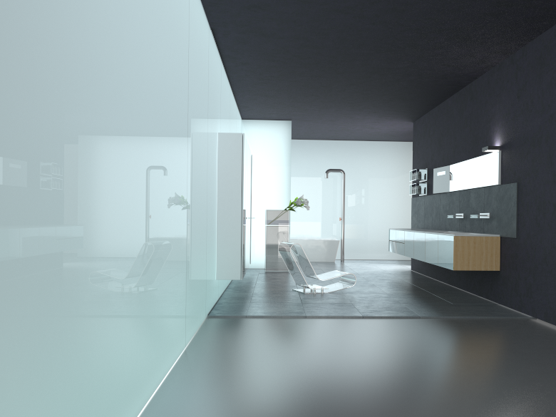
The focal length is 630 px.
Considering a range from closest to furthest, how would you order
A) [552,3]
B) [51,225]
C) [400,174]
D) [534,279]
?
[51,225] < [552,3] < [534,279] < [400,174]

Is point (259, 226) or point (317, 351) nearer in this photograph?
point (317, 351)

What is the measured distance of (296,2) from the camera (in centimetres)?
734

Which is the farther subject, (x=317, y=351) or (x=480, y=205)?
(x=480, y=205)

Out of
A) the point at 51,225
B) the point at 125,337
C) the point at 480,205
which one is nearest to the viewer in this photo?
the point at 51,225

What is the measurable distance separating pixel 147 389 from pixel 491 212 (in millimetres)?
7175

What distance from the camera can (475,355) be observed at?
6.07 m

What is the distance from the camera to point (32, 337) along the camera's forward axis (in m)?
2.35

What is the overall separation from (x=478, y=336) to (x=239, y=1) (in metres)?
4.72

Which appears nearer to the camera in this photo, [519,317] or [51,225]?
[51,225]

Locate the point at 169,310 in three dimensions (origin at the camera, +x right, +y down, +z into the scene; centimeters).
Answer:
(-91, 86, 536)

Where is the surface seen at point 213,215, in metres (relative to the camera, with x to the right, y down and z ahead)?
(-0.92, 0.10, 9.09)

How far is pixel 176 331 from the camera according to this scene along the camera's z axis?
18.9ft

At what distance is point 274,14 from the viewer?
780 cm

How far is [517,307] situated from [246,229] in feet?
15.0

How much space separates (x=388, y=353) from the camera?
6130 mm

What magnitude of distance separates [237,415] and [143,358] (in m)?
0.74

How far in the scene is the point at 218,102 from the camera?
9.69 meters

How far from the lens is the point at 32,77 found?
7.70 feet

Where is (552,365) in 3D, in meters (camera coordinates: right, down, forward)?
(2.52, 1.44, 5.65)

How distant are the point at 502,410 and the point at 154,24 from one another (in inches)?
145

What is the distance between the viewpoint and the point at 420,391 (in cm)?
478

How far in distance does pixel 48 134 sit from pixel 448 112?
11.3 meters
